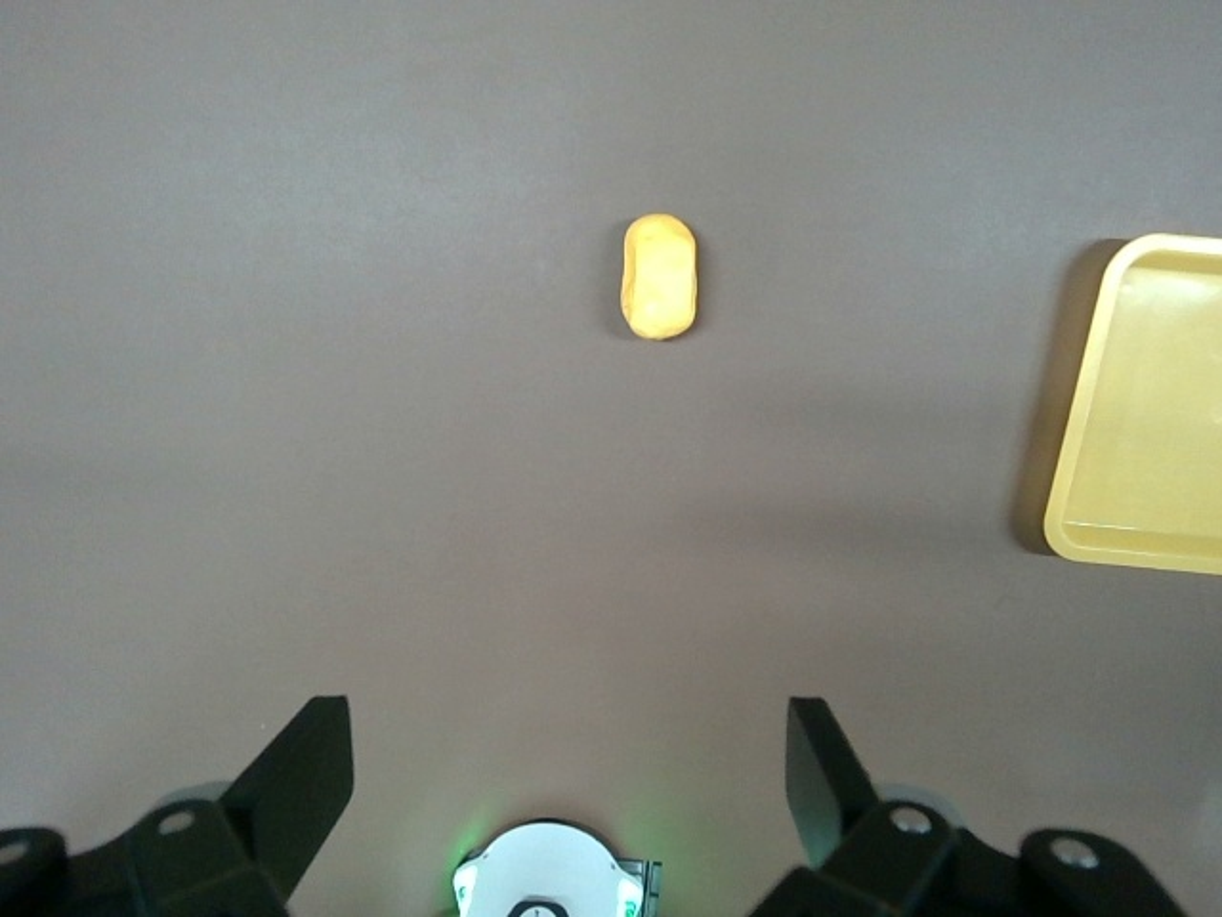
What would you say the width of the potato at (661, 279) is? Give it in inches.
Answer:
~2.3 in.
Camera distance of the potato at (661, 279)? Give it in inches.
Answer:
~21.6 in.
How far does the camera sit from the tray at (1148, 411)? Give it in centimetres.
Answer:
~60.4 cm.
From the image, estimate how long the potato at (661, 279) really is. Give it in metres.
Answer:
~0.093 m.
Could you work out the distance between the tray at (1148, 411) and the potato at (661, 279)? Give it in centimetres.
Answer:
~41.9 cm.
